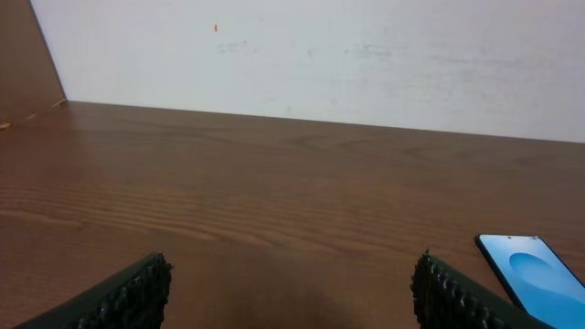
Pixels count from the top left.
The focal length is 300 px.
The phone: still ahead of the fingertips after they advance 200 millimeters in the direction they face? no
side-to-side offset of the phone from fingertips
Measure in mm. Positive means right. 241
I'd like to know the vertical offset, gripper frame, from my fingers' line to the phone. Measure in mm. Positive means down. 160
